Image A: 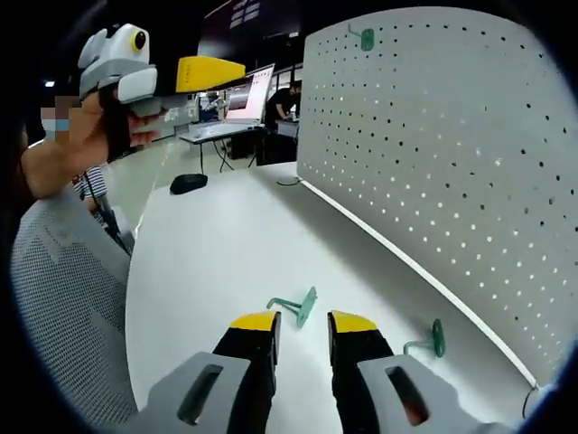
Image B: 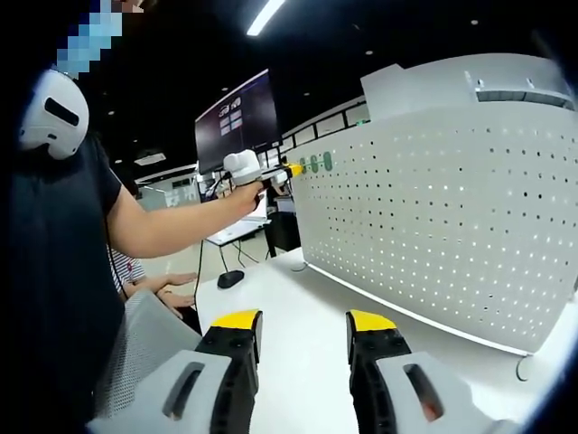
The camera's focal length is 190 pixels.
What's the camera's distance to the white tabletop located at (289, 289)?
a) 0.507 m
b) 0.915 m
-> a)
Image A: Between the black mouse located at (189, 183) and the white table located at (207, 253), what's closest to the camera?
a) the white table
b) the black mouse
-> a)
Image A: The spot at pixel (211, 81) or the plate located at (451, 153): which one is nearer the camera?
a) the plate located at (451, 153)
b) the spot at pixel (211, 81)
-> b)
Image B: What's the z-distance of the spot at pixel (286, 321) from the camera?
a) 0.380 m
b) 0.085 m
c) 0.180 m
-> a)
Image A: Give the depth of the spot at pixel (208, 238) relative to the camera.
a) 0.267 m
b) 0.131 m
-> a)
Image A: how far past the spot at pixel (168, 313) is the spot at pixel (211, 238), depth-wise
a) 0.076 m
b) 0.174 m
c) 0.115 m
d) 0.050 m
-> c)
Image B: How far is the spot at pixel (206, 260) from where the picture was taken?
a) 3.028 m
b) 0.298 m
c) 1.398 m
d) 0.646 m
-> a)
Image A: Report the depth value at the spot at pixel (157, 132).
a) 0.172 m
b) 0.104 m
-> a)
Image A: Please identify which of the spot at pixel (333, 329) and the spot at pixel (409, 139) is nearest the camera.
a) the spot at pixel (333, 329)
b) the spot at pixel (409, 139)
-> a)
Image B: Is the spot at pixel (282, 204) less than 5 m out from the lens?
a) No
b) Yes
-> b)
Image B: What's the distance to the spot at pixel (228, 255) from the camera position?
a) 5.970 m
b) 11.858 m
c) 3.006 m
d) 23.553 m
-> c)
